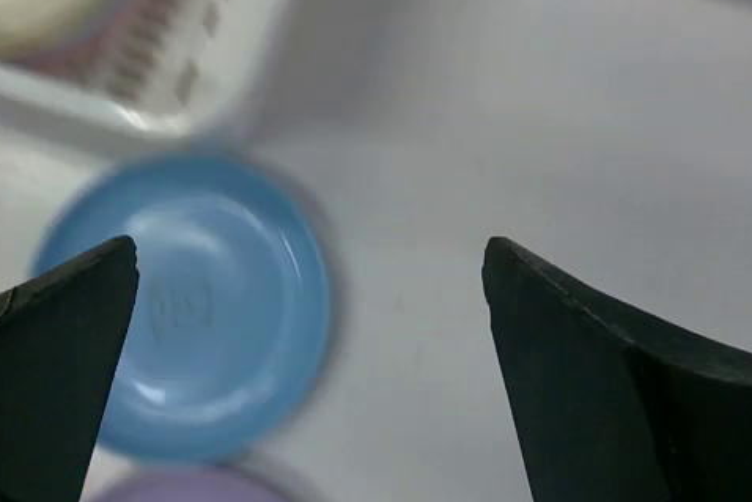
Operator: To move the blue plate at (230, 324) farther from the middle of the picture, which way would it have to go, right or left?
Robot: Left
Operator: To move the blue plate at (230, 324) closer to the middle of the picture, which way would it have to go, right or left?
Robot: Right
